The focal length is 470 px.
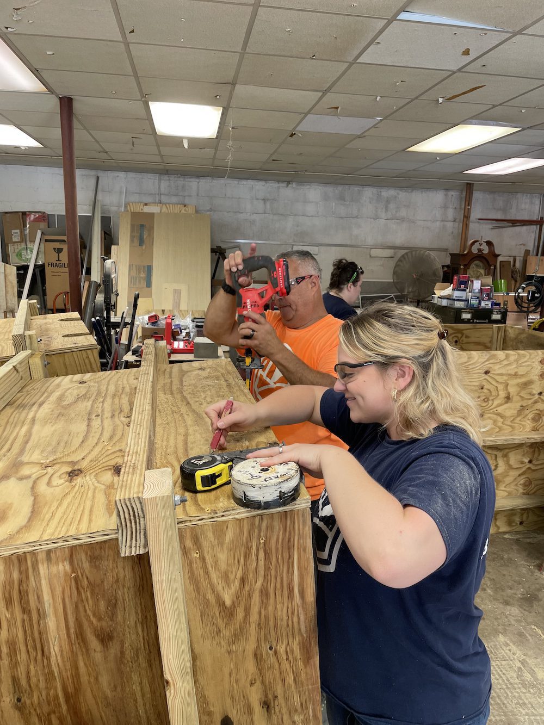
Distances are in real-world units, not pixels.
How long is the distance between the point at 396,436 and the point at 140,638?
0.61 metres

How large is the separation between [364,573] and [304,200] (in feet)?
26.2

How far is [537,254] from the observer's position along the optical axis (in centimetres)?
917

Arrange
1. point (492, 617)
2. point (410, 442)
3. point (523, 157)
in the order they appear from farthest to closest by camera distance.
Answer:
1. point (523, 157)
2. point (492, 617)
3. point (410, 442)

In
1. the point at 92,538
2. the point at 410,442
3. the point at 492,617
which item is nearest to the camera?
the point at 92,538

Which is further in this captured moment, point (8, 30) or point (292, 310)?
point (8, 30)

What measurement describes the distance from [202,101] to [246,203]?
3916mm

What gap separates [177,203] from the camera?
7863 mm

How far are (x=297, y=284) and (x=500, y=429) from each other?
5.17 feet

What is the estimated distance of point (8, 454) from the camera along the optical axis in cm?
87

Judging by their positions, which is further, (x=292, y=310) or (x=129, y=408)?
(x=292, y=310)

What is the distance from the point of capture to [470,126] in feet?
16.0

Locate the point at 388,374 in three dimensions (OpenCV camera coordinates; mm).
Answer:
(244, 25, 983)

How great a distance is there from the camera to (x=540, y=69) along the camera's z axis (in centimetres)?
336

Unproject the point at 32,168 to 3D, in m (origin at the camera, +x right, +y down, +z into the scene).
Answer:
(-3.77, -3.05, 7.41)

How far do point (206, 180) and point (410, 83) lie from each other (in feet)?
15.7

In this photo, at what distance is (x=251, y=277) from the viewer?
6.70ft

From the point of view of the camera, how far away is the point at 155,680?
767 millimetres

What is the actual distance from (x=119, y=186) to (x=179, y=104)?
148 inches

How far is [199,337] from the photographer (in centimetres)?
329

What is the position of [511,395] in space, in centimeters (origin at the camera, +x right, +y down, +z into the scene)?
(136, 19, 267)

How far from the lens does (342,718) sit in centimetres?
103

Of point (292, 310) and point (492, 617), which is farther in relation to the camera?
point (492, 617)
